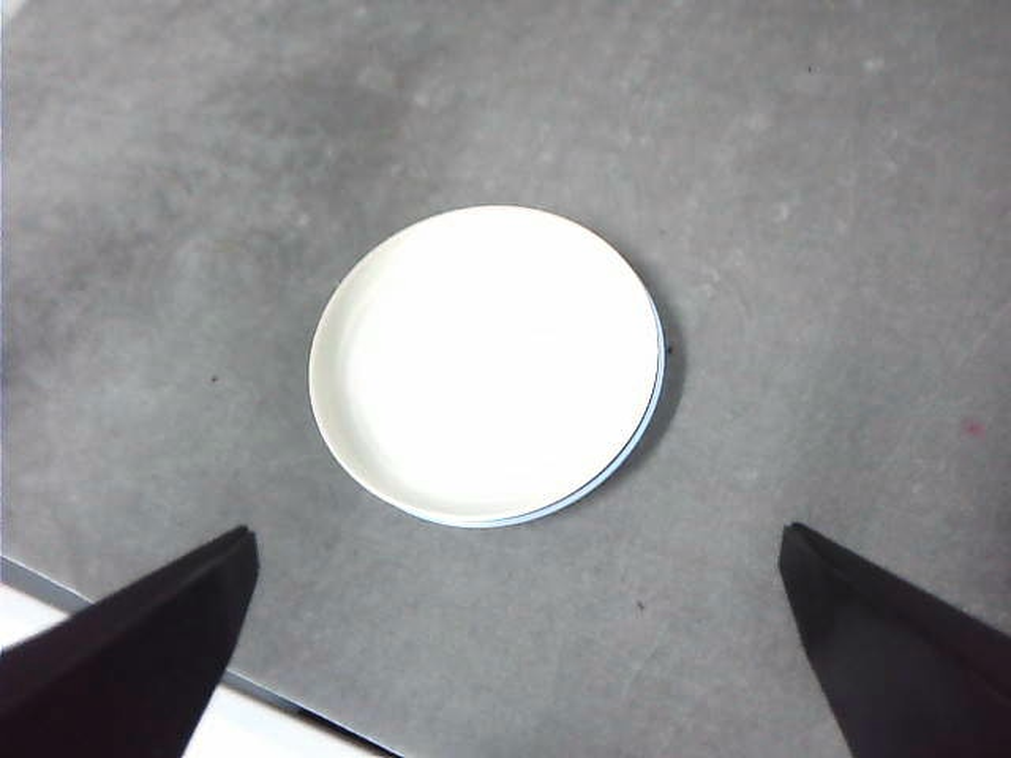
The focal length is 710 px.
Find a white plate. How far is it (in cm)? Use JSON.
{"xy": [485, 359], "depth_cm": 44.2}
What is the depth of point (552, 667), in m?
0.36
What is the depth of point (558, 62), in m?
0.55
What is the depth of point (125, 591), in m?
0.10
